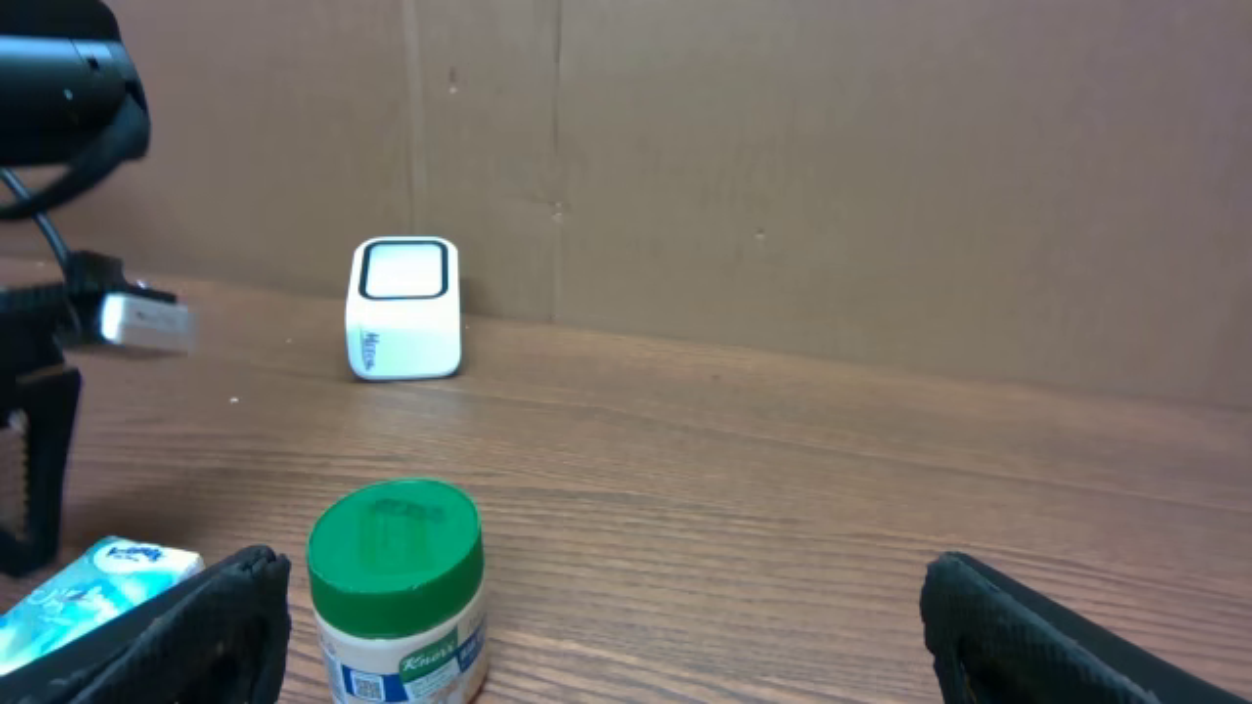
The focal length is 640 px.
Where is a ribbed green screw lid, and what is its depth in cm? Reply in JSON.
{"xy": [398, 534], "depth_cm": 24.7}
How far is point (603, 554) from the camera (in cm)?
36.2
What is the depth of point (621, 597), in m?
0.334
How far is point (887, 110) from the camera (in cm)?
52.6
